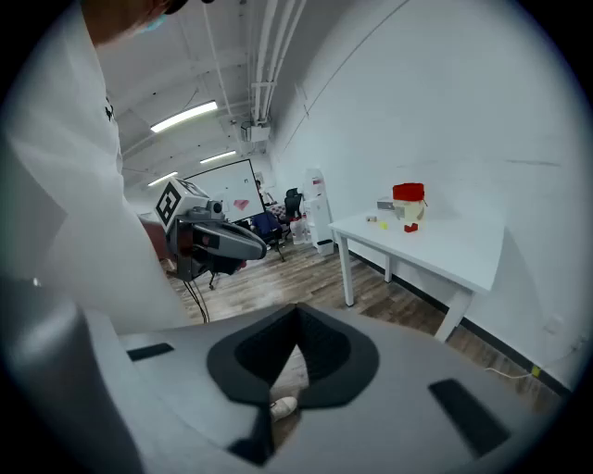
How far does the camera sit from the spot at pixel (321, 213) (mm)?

About 2102 millimetres.

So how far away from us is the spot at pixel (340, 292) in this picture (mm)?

About 1307 millimetres.

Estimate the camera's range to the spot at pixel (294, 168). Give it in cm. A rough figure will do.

About 283 centimetres.

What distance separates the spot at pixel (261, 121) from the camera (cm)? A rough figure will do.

About 253 centimetres.

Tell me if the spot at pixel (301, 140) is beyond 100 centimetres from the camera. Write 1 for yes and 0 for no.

1

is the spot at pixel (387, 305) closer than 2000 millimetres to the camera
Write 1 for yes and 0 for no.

1

